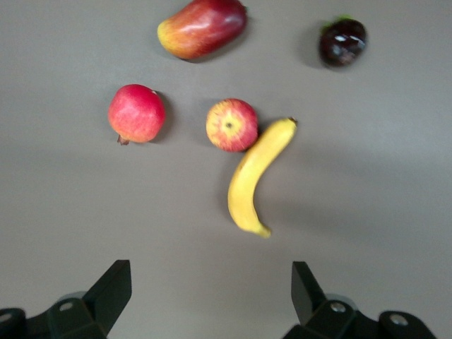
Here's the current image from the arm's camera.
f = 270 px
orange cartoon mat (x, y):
No orange cartoon mat in view
the apple fingertip range:
234 mm
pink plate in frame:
NO
Tool tip up/down in camera frame to the banana seen at (x=256, y=176):
Up
